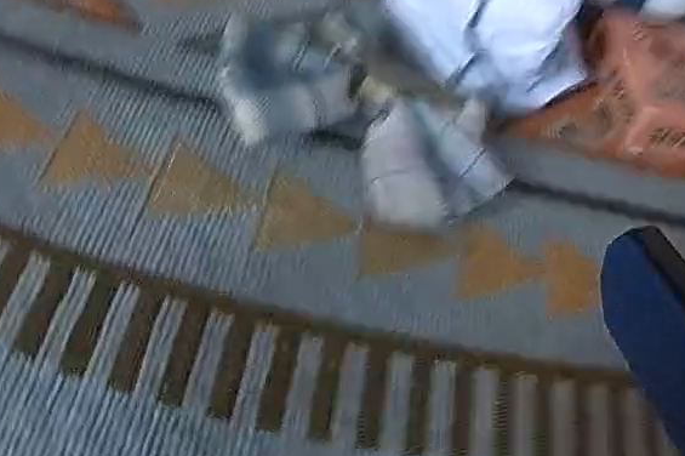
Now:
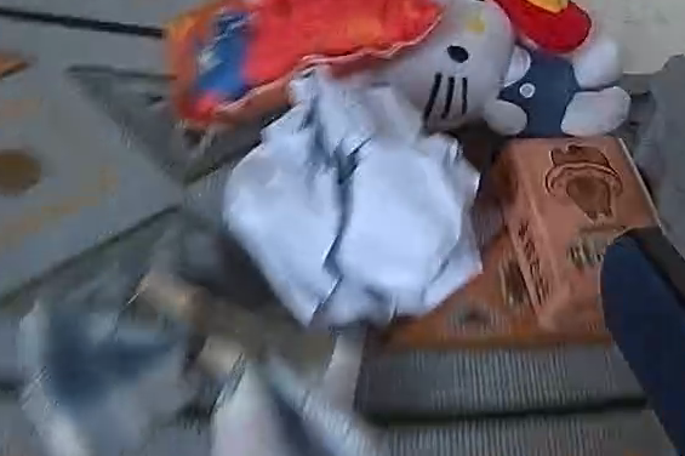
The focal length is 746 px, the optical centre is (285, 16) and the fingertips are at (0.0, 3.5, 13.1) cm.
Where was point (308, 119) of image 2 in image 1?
out of view
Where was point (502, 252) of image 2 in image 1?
[593, 96]
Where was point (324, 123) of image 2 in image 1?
out of view
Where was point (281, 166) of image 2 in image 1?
out of view
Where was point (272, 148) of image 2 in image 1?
out of view
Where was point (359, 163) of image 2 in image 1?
out of view
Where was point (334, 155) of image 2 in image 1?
out of view
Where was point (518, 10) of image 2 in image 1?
out of view
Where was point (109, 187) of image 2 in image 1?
out of view
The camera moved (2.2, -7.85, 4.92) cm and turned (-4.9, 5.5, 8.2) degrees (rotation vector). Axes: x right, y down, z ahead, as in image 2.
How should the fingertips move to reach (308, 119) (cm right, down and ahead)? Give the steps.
Same point in image 1: out of view, so can't triangulate
Depth ≈ 17.5 cm
Right of the camera = (x - centre x) * depth / focal length = (308 - 285) * 17.5 / 746 = 0.5 cm
Down from the camera = (y - centre y) * depth / focal length = (119 - 16) * 17.5 / 746 = 2.4 cm
From the fingertips = (right, down, depth) - fingertips = (0.5, 2.4, 17.5) - (0.0, 3.5, 13.1) = (0.5, -1.1, 4.4) cm
Would closing now pinch that exact spot? no
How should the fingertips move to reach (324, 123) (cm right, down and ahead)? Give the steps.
Same point in image 1: out of view, so can't triangulate
Depth ≈ 17.2 cm
Right of the camera = (x - centre x) * depth / focal length = (324 - 285) * 17.2 / 746 = 0.9 cm
Down from the camera = (y - centre y) * depth / focal length = (123 - 16) * 17.2 / 746 = 2.5 cm
From the fingertips = (right, down, depth) - fingertips = (0.9, 2.5, 17.2) - (0.0, 3.5, 13.1) = (0.9, -1.0, 4.1) cm
Would closing now pinch that exact spot? no
